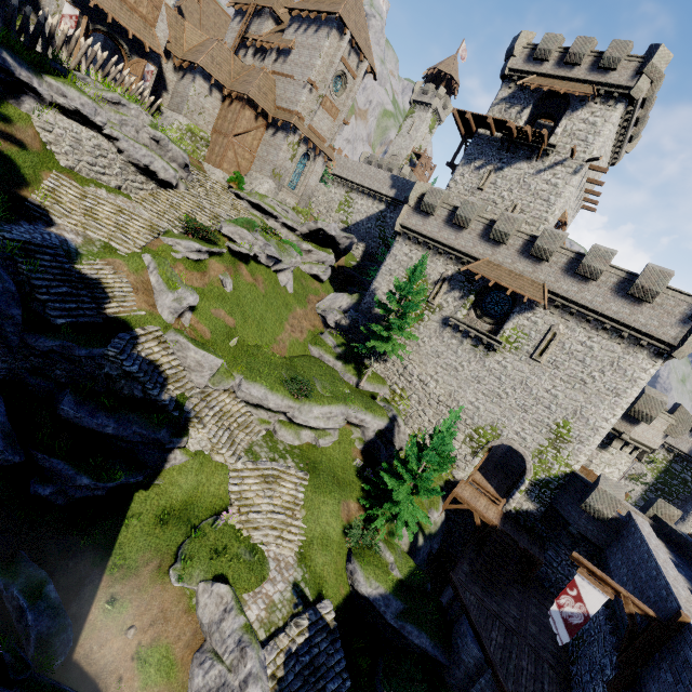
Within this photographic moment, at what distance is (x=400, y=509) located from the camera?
1847cm

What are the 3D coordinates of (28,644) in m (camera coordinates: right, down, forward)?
(-9.20, 8.67, 10.03)

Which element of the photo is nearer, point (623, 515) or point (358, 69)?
point (623, 515)

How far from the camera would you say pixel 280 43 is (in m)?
31.8

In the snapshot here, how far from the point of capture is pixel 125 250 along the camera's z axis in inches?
717

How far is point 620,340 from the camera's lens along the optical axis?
69.2ft

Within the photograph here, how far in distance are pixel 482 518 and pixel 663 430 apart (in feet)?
48.4

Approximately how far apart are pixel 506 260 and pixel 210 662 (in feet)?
85.8

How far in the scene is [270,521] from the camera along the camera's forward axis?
1669 cm

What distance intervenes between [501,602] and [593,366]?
14817 mm

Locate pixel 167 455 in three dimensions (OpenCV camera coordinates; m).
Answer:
(-8.06, 4.94, 15.58)

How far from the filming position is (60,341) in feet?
42.4

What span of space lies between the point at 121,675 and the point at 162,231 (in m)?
20.5

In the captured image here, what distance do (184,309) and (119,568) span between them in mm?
11927

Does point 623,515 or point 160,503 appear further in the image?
point 623,515

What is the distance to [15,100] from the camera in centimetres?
1680

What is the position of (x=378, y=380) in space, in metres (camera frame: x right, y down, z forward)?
(2.60, 2.69, 27.33)

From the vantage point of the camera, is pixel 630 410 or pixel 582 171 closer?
pixel 630 410

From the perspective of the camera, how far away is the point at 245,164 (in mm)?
33125

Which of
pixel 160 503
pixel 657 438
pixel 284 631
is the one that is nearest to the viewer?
pixel 284 631

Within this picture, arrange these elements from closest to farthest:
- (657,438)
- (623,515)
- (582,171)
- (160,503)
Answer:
(160,503)
(623,515)
(657,438)
(582,171)

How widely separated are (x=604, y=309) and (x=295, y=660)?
24.1m

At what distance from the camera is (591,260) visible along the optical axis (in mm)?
21312
